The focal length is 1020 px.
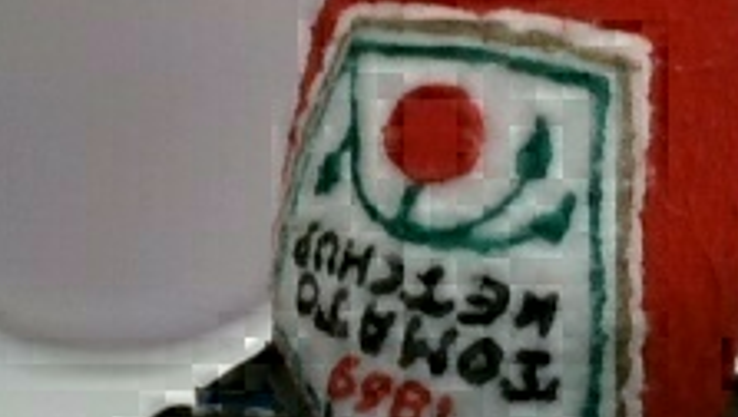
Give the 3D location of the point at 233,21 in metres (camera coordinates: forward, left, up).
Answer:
(0.441, 0.059, 0.082)

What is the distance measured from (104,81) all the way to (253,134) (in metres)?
0.070

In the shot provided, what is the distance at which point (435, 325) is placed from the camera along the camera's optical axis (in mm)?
127

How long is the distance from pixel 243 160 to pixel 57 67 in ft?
0.299

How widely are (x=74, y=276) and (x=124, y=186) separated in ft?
0.153

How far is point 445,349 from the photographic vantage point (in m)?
0.127

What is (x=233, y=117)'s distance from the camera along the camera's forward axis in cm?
44.8

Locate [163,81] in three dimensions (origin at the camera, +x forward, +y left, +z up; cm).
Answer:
(44.3, 9.0, 5.6)

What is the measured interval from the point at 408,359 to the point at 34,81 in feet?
1.160

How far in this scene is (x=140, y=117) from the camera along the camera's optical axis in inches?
17.51

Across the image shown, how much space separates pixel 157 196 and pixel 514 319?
13.54 inches

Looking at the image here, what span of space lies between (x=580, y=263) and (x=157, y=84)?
345mm

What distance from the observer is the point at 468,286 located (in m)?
0.126

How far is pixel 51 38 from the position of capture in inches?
17.19

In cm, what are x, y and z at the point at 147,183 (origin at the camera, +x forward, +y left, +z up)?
(44.9, 9.9, 1.1)

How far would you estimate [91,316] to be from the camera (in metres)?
0.454

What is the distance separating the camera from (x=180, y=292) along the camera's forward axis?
1.498 feet

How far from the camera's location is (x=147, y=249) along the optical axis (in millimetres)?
453

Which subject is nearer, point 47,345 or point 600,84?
point 600,84

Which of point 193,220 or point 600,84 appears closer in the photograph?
point 600,84
